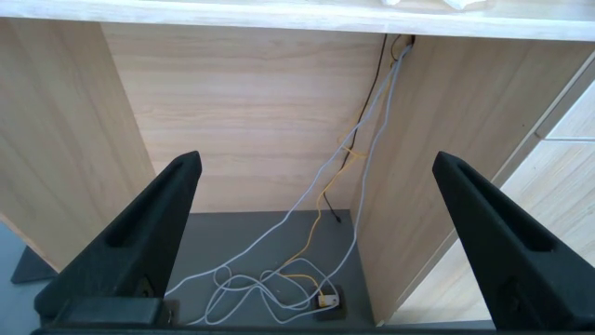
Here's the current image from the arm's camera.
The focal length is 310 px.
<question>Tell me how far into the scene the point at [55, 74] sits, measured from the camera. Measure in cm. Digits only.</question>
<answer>57.8</answer>
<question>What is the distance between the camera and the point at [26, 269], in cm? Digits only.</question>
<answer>102.5</answer>
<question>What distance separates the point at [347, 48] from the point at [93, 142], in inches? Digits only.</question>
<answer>25.2</answer>
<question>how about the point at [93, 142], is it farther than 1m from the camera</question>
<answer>Nope.</answer>
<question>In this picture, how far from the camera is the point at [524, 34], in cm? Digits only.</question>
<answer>29.4</answer>
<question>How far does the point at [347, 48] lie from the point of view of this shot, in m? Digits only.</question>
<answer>0.807</answer>
